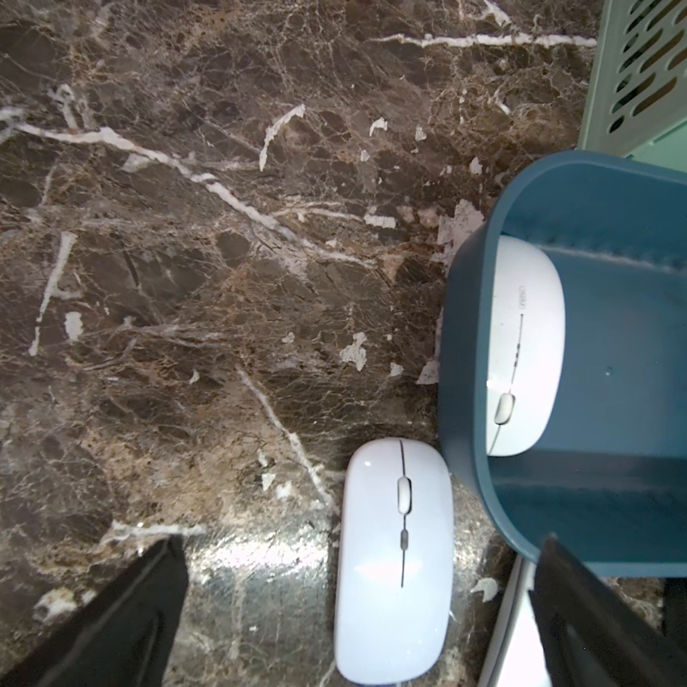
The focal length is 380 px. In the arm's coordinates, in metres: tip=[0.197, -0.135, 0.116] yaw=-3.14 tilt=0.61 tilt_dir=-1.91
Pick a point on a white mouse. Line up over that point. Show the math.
White mouse: at (397, 506)
Going straight down, the gripper lands at: (309, 469)
Gap right in the image ≈ 0.039 m
Gap up in the image ≈ -0.013 m
Image right, in the arm's axes = (cos(yaw), sin(yaw)) = (cos(-3.14), sin(-3.14)) = (-1.000, -0.002)
Image up, in the arm's axes = (-sin(yaw), cos(yaw)) = (0.002, -1.000)
Move = gap right × image right + gap up × image up = 0.039 × (-1.000, -0.002) + (-0.013) × (0.002, -1.000) = (-0.039, 0.013) m
New position = tip + move = (0.197, -0.135) + (-0.039, 0.013) = (0.158, -0.122) m
Distance to move = √((-0.039)² + 0.013²) = 0.041 m
Already lined up (within 0.02 m)? 0.041 ≥ 0.02, so no
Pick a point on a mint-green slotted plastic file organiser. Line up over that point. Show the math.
Mint-green slotted plastic file organiser: at (679, 113)
Going straight down, the gripper lands at: (309, 469)
Gap right in the image ≈ 0.159 m
Gap up in the image ≈ 0.157 m
Image right, in the arm's axes = (cos(yaw), sin(yaw)) = (cos(-3.14), sin(-3.14)) = (-1.000, -0.002)
Image up, in the arm's axes = (-sin(yaw), cos(yaw)) = (0.002, -1.000)
Move = gap right × image right + gap up × image up = 0.159 × (-1.000, -0.002) + 0.157 × (0.002, -1.000) = (-0.159, -0.157) m
New position = tip + move = (0.197, -0.135) + (-0.159, -0.157) = (0.038, -0.292) m
Distance to move = √((-0.159)² + (-0.157)²) = 0.223 m
Already lined up (within 0.02 m)? 0.223 ≥ 0.02, so no
